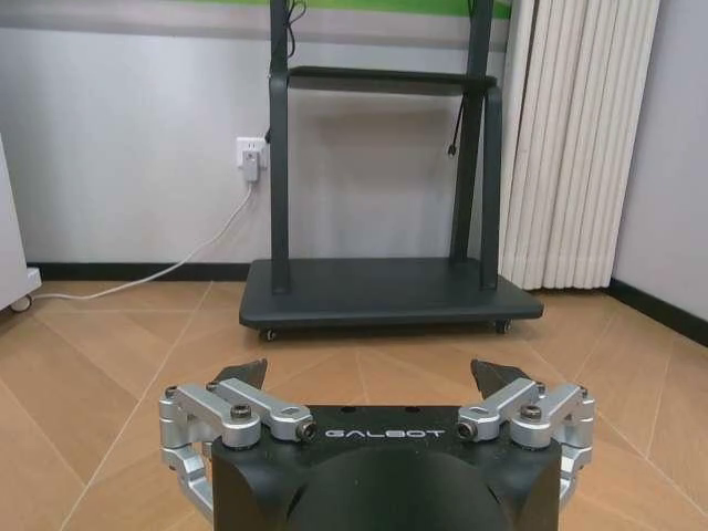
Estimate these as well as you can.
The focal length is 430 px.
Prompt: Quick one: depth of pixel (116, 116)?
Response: 119cm

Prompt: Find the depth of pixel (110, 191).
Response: 125cm

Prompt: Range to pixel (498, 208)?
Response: 107cm

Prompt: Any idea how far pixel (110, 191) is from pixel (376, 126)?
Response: 80cm

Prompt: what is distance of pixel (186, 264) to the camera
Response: 133cm

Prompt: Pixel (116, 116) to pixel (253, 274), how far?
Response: 59cm

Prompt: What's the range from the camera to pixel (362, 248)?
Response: 137cm

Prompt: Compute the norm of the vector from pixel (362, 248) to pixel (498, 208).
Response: 45cm

